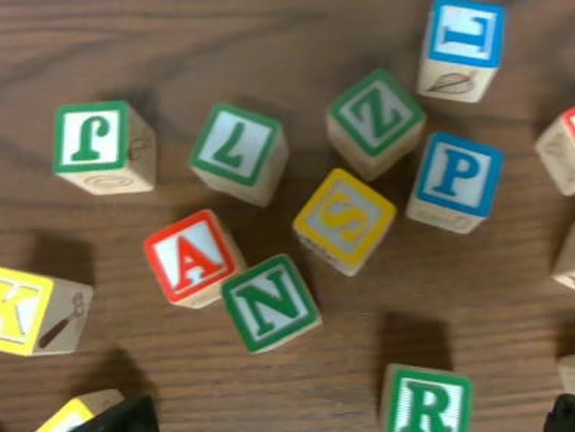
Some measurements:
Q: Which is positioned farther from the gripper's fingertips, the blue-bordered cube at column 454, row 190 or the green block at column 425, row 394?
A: The blue-bordered cube
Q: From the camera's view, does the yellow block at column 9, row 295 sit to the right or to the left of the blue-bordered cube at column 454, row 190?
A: Left
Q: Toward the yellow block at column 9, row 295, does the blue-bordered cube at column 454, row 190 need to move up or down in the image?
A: Down
